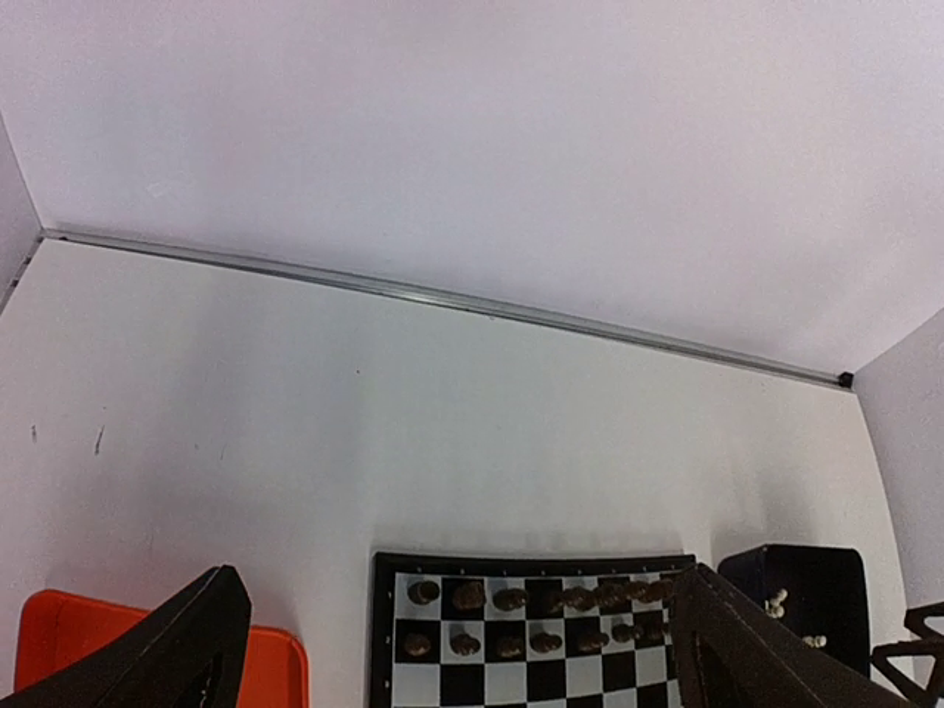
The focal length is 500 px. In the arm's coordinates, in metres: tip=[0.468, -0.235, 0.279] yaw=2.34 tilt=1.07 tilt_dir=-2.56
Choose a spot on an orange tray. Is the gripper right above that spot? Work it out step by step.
Orange tray: pixel (64, 627)
Where the gripper would land: (331, 630)
Error right in the image ≈ -0.192 m
Error up in the image ≈ -0.036 m
Image right, in the arm's axes = (cos(yaw), sin(yaw)) = (cos(2.34), sin(2.34)) = (-0.696, 0.718)
Image up, in the arm's axes = (-sin(yaw), cos(yaw)) = (-0.718, -0.696)
Move = error right · image right + error up · image up = -0.192 · (-0.696, 0.718) + (-0.036) · (-0.718, -0.696) = (0.159, -0.113) m
Target = tip + move = (0.468, -0.235) + (0.159, -0.113) = (0.627, -0.348) m
Length of the move = √(0.159² + (-0.113)²) = 0.195 m
Lined up (within 0.02 m)? 0.195 ≥ 0.02, so no
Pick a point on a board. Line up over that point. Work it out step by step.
Board: pixel (630, 674)
Where the gripper would land: (331, 630)
Error right in the image ≈ 0.226 m
Error up in the image ≈ -0.039 m
Image right, in the arm's axes = (cos(yaw), sin(yaw)) = (cos(2.34), sin(2.34)) = (-0.696, 0.718)
Image up, in the arm's axes = (-sin(yaw), cos(yaw)) = (-0.718, -0.696)
Move = error right · image right + error up · image up = 0.226 · (-0.696, 0.718) + (-0.039) · (-0.718, -0.696) = (-0.129, 0.189) m
Target = tip + move = (0.468, -0.235) + (-0.129, 0.189) = (0.339, -0.046) m
Length of the move = √((-0.129)² + 0.189²) = 0.229 m
Lined up before moving (within 0.02 m)? 0.229 ≥ 0.02, so no
